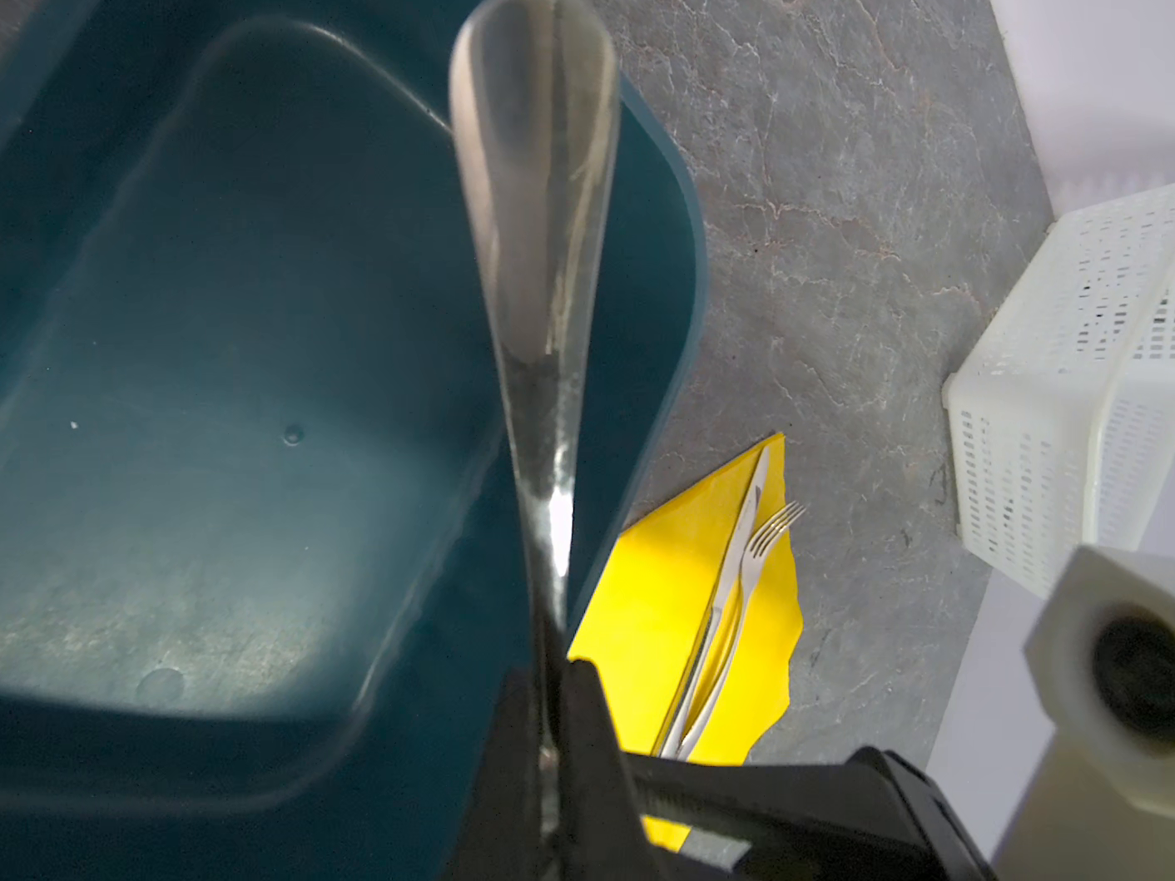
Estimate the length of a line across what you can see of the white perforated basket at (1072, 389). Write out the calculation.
Actual size ~ 33.7 cm
Edges: (1002, 569), (1146, 192)
Size in pixels = sqrt((1146 - 1002)**2 + (569 - 192)**2) = 404 px
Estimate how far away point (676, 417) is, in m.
0.28
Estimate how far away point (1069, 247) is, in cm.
50.7
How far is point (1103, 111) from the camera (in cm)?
47.4
